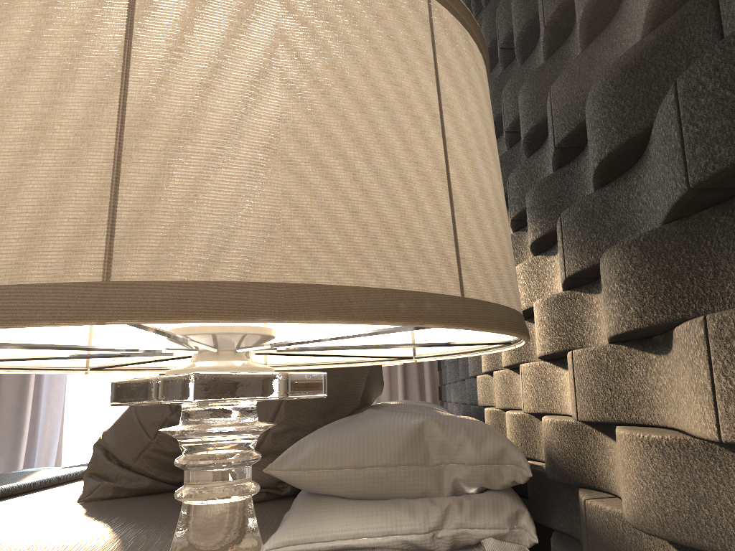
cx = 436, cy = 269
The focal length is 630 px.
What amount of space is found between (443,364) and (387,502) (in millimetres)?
2876

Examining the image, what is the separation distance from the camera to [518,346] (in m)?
0.50

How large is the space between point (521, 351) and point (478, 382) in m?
0.68

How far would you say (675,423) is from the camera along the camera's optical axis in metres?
0.63

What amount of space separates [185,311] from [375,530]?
92cm

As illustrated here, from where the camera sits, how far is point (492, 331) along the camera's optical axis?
1.19 feet

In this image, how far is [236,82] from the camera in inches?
11.8

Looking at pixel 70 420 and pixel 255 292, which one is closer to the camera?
pixel 255 292

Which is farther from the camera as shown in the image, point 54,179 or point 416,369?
point 416,369

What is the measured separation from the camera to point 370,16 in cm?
35

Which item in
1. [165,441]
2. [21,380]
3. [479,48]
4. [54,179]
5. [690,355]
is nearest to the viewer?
[54,179]

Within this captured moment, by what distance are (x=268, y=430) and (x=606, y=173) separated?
3.23 ft

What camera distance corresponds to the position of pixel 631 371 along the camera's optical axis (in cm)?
74

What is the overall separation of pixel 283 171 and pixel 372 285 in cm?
7

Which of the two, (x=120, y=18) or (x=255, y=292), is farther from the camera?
(x=120, y=18)

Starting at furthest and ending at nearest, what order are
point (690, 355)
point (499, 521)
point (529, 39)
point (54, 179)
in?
point (529, 39) > point (499, 521) > point (690, 355) > point (54, 179)

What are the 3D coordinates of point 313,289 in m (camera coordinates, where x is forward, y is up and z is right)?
(0.29, -0.01, -0.06)

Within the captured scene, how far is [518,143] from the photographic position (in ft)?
4.65

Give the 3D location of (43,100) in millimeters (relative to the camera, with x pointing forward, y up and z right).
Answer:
(282, 76, -176)

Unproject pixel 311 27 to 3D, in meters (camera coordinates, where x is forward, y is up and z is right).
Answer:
(0.32, 0.12, -0.06)

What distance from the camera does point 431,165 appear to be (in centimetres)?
35

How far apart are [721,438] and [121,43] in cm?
47

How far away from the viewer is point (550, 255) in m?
1.15
